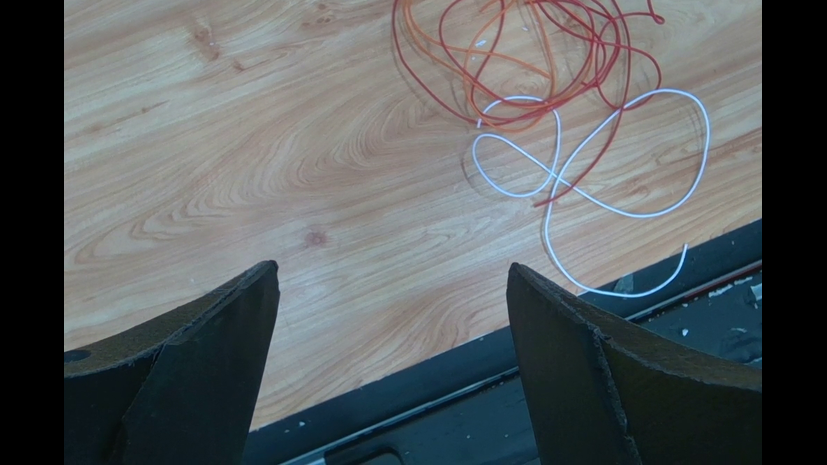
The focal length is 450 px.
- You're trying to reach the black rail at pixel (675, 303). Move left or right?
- Right
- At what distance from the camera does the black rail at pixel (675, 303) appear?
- ~361 millimetres
